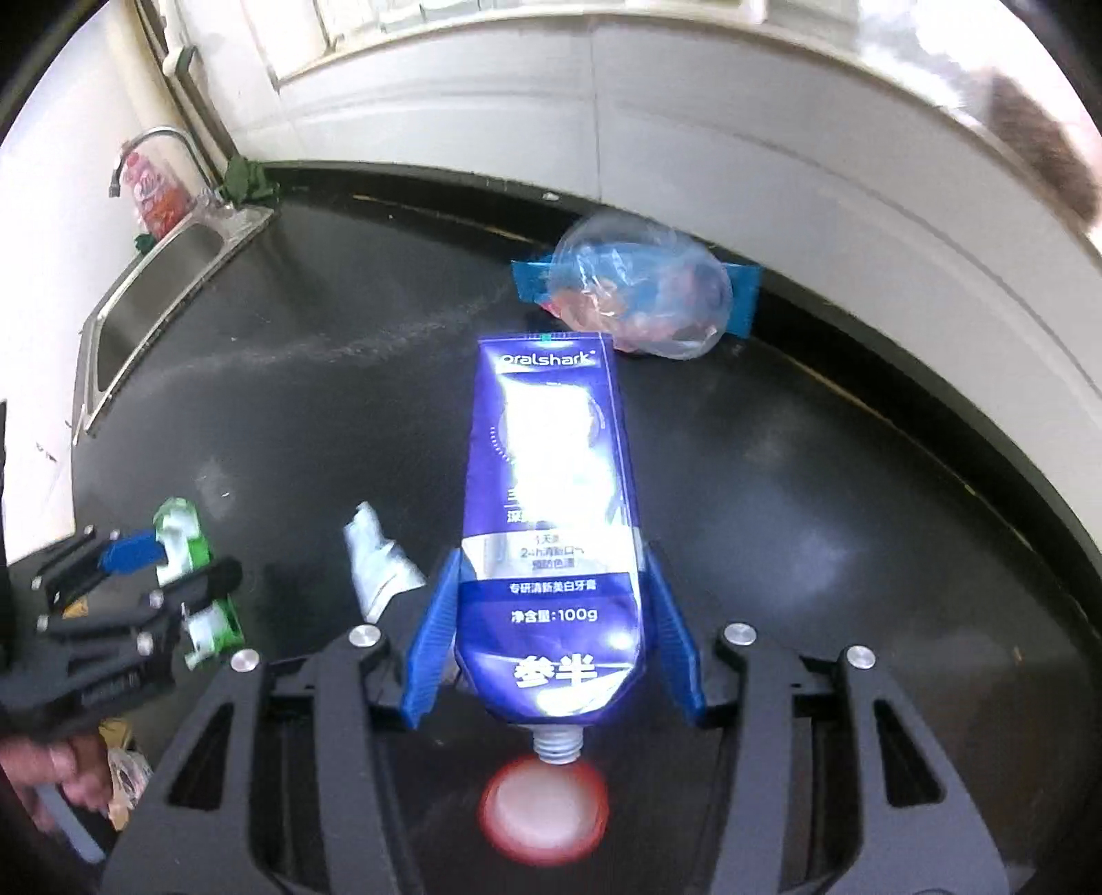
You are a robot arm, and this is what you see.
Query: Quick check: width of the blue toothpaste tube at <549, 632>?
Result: Roughly 0.048 m.
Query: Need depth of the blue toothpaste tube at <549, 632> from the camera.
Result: Roughly 0.097 m.
